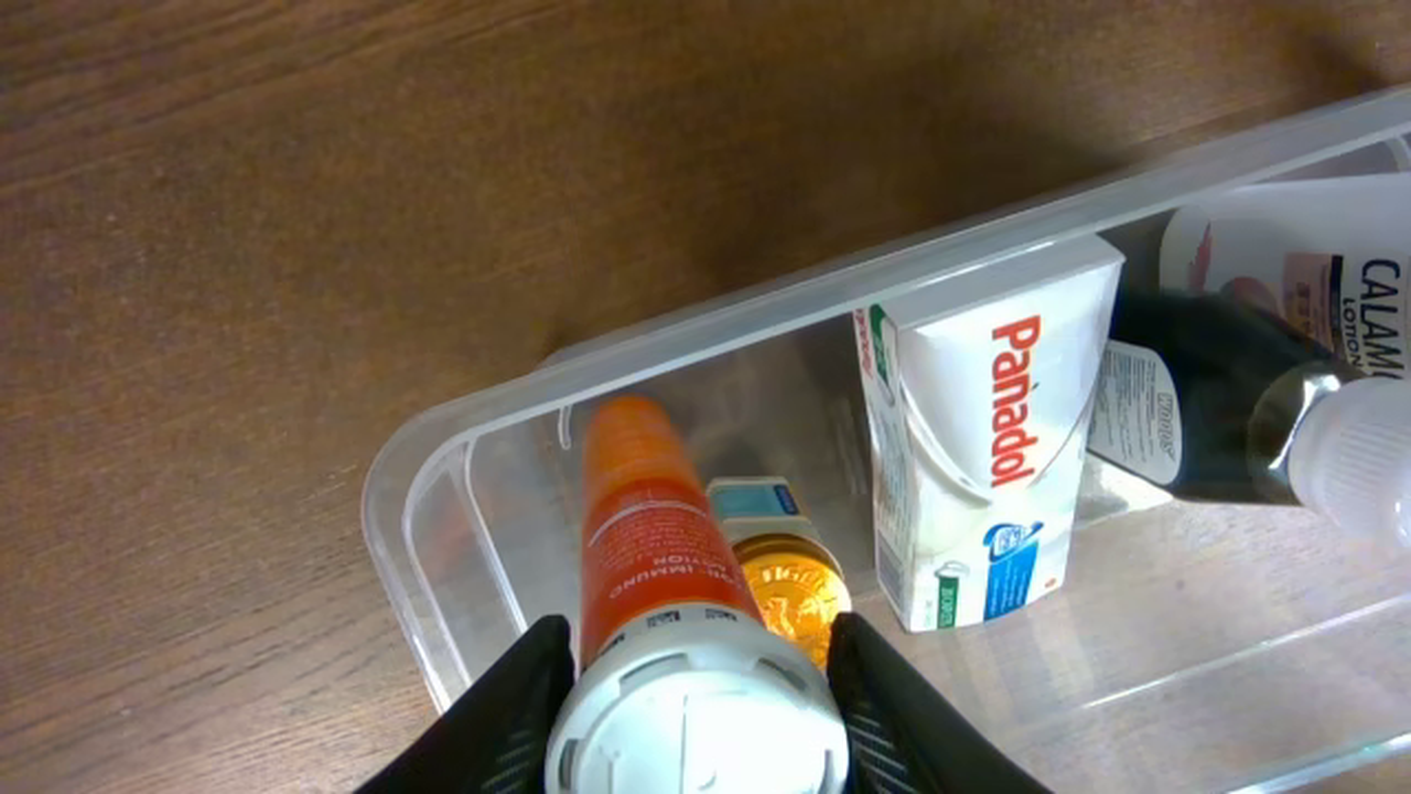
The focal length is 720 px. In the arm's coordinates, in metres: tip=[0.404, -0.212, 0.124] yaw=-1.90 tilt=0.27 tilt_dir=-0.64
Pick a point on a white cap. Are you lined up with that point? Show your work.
White cap: pixel (1350, 459)
Going straight down, the gripper lands at: (701, 651)
Error right in the picture ≈ 0.119 m
Error up in the picture ≈ 0.017 m
Picture right, in the arm's axes = (cos(yaw), sin(yaw)) = (cos(-1.90), sin(-1.90)) = (-0.323, -0.946)
Picture up, in the arm's axes = (-sin(yaw), cos(yaw)) = (0.946, -0.323)
Move = error right × picture right + error up × picture up = 0.119 × (-0.323, -0.946) + 0.017 × (0.946, -0.323) = (-0.022, -0.118) m
Target = tip + move = (0.404, -0.212) + (-0.022, -0.118) = (0.382, -0.330) m
Distance to move = √((-0.022)² + (-0.118)²) = 0.120 m
Lined up (within 0.02 m)? 0.120 ≥ 0.02, so no
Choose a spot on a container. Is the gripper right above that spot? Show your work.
Container: pixel (1202, 671)
Going straight down, the gripper lands at: (701, 651)
Error right in the picture ≈ 0.200 m
Error up in the picture ≈ -0.099 m
Picture right, in the arm's axes = (cos(yaw), sin(yaw)) = (cos(-1.90), sin(-1.90)) = (-0.323, -0.946)
Picture up, in the arm's axes = (-sin(yaw), cos(yaw)) = (0.946, -0.323)
Move = error right × picture right + error up × picture up = 0.200 × (-0.323, -0.946) + (-0.099) × (0.946, -0.323) = (-0.158, -0.157) m
Target = tip + move = (0.404, -0.212) + (-0.158, -0.157) = (0.246, -0.369) m
Distance to move = √((-0.158)² + (-0.157)²) = 0.223 m
Lined up (within 0.02 m)? 0.223 ≥ 0.02, so no
